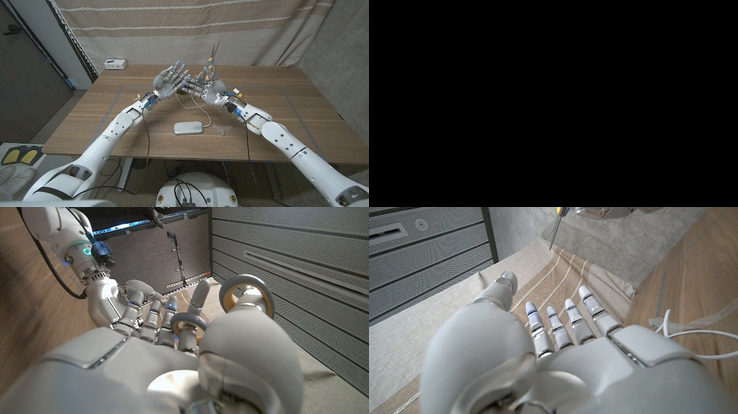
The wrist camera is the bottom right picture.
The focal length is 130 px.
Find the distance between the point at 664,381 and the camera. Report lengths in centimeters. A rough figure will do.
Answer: I'd say 5 cm.
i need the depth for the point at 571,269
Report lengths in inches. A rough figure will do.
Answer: The point at 571,269 sits about 36 in away.
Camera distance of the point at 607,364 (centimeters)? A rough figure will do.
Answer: Maybe 6 cm.
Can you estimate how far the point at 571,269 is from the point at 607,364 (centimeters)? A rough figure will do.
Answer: approx 92 cm
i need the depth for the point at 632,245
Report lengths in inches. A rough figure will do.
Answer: About 31 in.
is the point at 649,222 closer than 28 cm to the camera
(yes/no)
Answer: no
